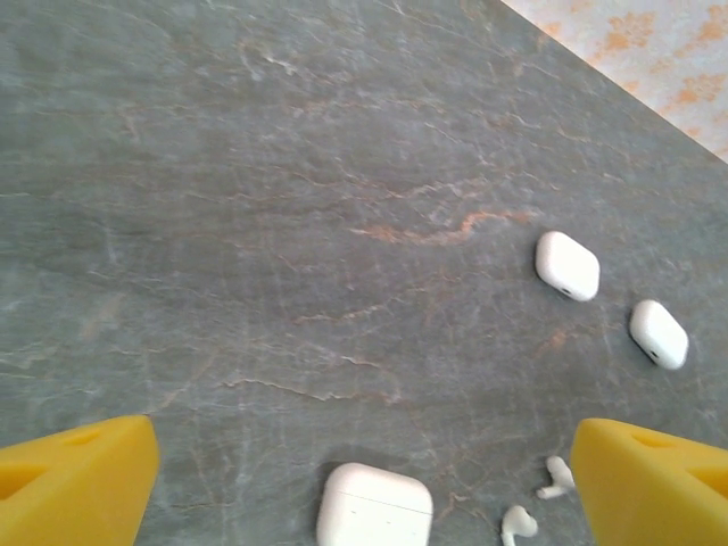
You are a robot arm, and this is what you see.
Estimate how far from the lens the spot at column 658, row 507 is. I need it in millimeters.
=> Approximately 68 mm
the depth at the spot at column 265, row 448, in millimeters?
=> Approximately 215 mm
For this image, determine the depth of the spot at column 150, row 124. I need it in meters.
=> Approximately 0.234 m
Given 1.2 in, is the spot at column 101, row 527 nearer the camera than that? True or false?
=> False
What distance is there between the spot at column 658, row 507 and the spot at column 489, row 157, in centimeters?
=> Approximately 33.0 cm
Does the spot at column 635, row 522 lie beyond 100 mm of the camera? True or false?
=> False
